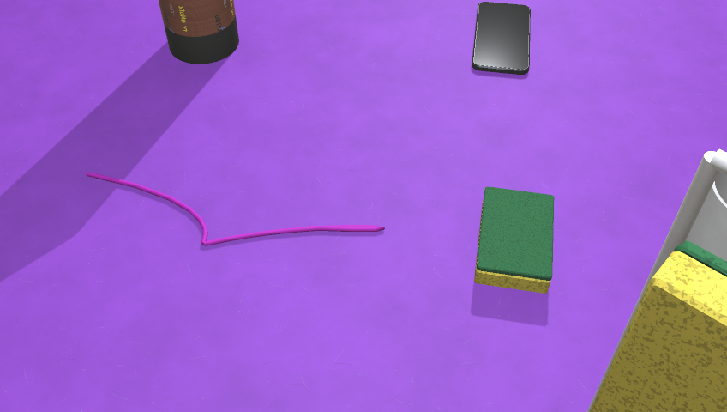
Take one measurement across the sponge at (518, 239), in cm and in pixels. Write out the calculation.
Real span ≈ 6.7 cm
Opposite edges: (479, 235), (552, 243)
Apparent span = √((552 - 479)² + (243 - 235)²) = 73 px
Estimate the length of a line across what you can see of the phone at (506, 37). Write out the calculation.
Real span ≈ 6.7 cm
Opposite edges: (475, 35), (529, 40)
Apparent span = √((529 - 475)² + (40 - 35)²) = 54 px
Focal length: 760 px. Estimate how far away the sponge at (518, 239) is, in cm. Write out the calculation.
Distance = focal length × real span / apparent span = 760 × 6.7 / 73 = 69.8 cm
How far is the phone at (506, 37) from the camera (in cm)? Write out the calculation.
Distance = focal length × real span / apparent span = 760 × 6.7 / 54 = 94.3 cm
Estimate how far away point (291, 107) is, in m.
0.883
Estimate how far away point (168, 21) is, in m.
0.908
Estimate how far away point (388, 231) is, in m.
0.757
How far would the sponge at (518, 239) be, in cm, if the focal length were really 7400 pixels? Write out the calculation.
Distance = focal length × real span / apparent span = 7400 × 6.7 / 73 = 679.2 cm
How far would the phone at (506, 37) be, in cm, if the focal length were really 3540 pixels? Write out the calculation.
Distance = focal length × real span / apparent span = 3540 × 6.7 / 54 = 439.2 cm
